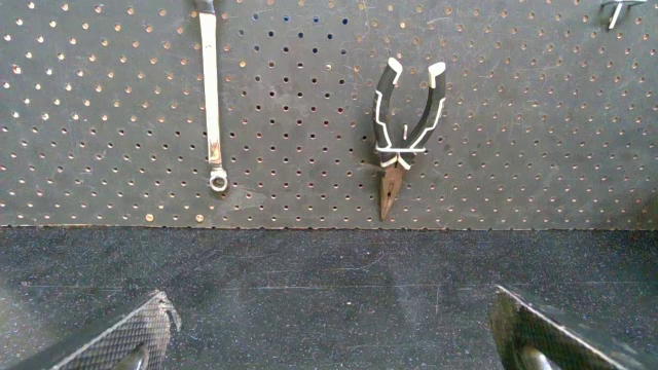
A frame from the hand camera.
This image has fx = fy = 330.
farther target (the spot at column 112, row 183, the spot at column 625, row 335) = the spot at column 112, row 183
farther item, the wrench at column 211, row 94 vs the spot at column 438, row 162 = the spot at column 438, row 162
the spot at column 296, row 191 depth from viewpoint = 34.9 centimetres
3D distance between the wrench at column 211, row 94 and the spot at column 296, row 191 = 12.5 centimetres
